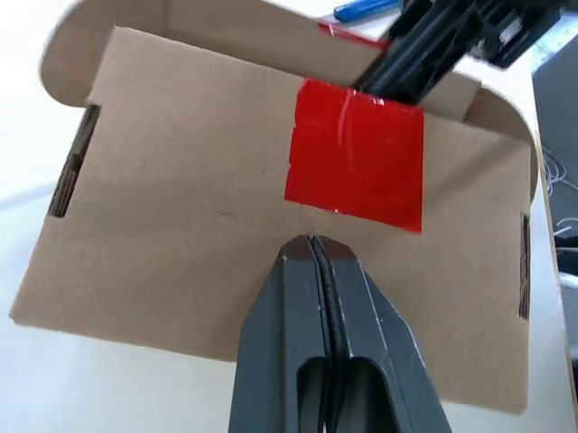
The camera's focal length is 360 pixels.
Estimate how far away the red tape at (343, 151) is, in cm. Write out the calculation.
Real size ≈ 4.5 cm
Edge pixels: (292, 138), (421, 171)
Apparent size = sqrt((421 - 292)^2 + (171 - 138)^2) = 133 px
Distance from the camera = focal length * real size / apparent size = 360 * 4.5 / 133 = 12.2 cm
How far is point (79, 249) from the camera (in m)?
0.093
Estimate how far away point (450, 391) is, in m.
0.099
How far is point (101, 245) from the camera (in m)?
0.095
